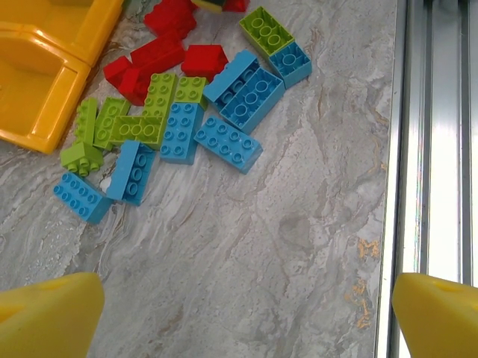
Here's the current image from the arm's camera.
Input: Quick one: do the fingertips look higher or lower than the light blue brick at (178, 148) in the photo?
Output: Lower.
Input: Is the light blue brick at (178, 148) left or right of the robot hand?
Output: Left.
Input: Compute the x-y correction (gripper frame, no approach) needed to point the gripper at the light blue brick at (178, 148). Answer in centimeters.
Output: Left by 7.0 cm, down by 2.9 cm.
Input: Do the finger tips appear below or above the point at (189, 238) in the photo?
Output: Below.
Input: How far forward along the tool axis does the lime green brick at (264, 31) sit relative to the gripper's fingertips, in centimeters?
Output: Approx. 28.5 cm.
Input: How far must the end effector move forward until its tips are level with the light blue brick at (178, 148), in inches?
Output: Approx. 8.4 in.
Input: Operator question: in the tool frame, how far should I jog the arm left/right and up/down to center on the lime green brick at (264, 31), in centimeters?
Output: Right by 1.9 cm, up by 8.0 cm.
